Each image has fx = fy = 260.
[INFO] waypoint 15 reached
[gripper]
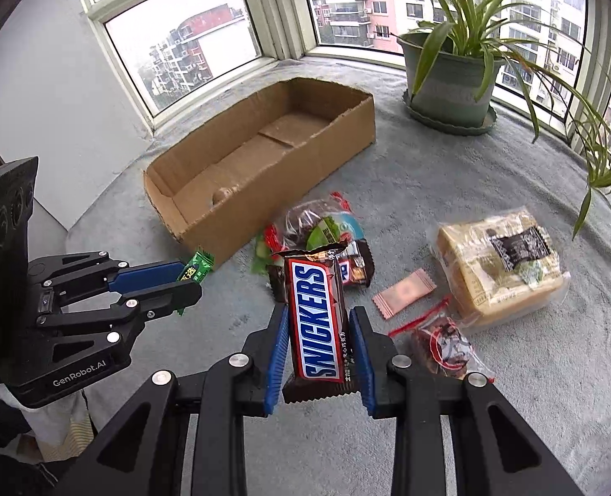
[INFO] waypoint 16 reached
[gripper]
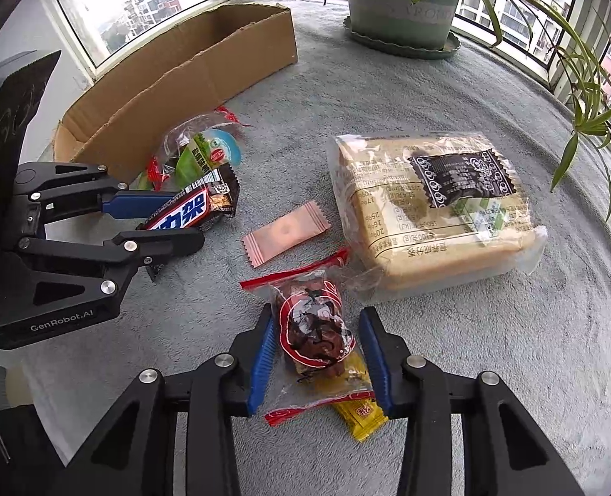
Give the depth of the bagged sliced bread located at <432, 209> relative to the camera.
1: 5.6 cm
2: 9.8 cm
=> 2
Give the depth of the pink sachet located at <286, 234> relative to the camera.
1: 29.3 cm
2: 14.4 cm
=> 2
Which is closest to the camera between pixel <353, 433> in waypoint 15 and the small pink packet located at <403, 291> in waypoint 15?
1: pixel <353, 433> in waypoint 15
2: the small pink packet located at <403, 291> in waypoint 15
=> 1
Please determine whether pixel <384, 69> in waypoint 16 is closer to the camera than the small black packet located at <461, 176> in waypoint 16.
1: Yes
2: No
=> 2
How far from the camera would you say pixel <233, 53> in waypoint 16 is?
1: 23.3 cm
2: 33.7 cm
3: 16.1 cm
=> 3
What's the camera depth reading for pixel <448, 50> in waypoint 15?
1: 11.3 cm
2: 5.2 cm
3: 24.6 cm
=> 3
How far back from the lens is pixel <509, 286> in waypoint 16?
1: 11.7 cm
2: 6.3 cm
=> 1
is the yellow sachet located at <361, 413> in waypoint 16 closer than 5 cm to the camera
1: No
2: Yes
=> 1
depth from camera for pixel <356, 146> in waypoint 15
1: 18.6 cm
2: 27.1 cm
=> 2
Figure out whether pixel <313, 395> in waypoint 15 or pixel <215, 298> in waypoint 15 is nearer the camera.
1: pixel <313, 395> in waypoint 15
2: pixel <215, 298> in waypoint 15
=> 1
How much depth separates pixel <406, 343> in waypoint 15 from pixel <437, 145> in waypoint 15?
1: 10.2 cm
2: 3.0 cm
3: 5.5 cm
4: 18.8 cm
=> 1
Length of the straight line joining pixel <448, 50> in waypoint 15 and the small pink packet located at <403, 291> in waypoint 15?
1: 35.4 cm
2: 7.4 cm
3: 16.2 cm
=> 1
